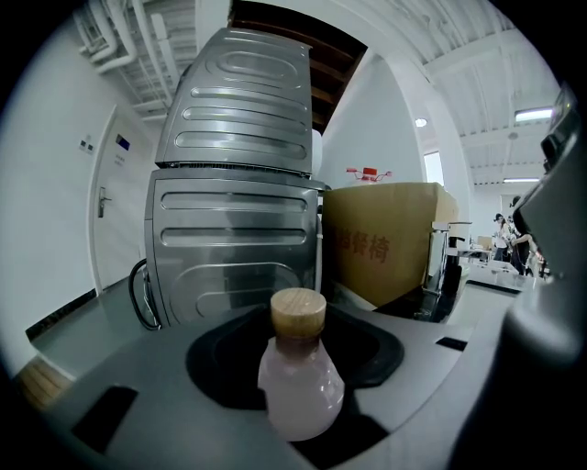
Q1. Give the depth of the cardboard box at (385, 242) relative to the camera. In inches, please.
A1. 16.6 in

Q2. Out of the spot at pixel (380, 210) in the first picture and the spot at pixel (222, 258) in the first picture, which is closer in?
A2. the spot at pixel (222, 258) in the first picture

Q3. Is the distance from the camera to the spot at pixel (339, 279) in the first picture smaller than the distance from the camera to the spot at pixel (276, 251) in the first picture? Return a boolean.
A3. false

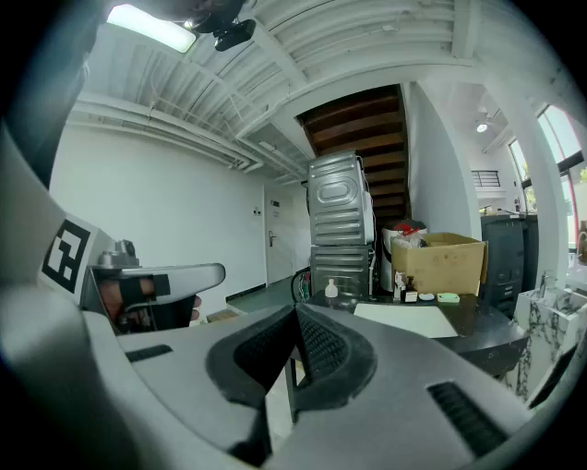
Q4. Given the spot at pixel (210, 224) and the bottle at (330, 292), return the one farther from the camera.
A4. the spot at pixel (210, 224)

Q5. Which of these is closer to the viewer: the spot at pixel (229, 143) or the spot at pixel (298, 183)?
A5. the spot at pixel (229, 143)

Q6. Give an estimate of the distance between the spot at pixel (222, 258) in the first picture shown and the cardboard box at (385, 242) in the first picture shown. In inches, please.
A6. 20.0 in

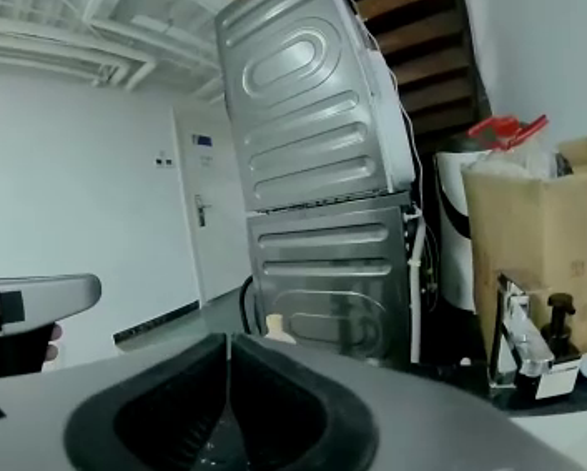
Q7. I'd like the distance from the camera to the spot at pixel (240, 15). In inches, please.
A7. 28.3 in

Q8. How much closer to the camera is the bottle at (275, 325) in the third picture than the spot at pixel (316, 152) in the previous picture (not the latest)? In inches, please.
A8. 53.7 in

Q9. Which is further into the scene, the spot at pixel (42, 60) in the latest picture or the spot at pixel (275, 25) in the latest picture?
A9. the spot at pixel (42, 60) in the latest picture

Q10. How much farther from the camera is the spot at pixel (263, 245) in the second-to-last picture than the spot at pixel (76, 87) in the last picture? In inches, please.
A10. 54.2 in

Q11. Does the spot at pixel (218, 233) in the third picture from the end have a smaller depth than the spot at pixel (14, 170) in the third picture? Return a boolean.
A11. true

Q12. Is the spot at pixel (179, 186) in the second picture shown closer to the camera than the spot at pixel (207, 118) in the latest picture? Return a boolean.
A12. true

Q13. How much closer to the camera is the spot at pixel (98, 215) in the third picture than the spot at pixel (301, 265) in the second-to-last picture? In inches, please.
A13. 86.8 in

